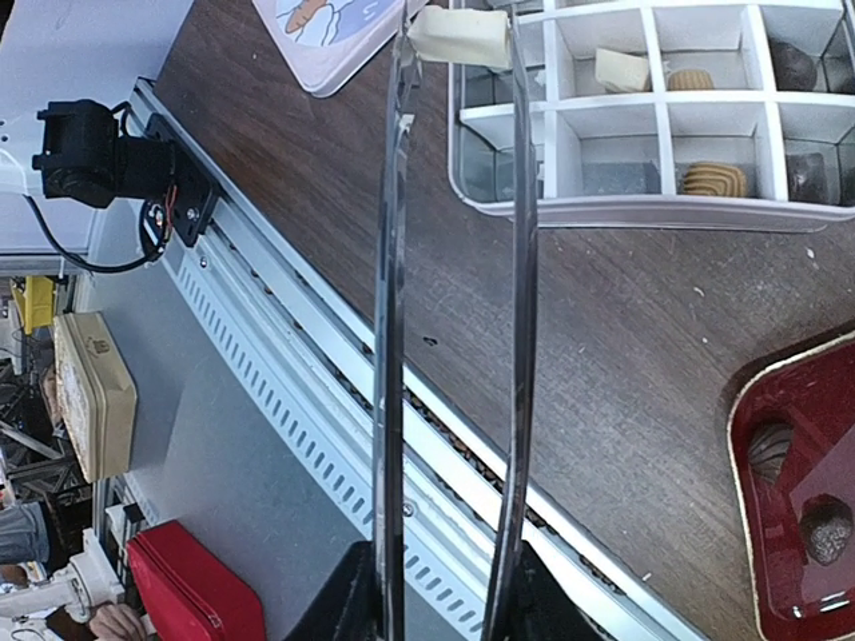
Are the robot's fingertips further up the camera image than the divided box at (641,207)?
No.

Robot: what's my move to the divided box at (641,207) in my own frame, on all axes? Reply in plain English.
Go 7.9 centimetres right, 6.1 centimetres up and 10.2 centimetres forward.

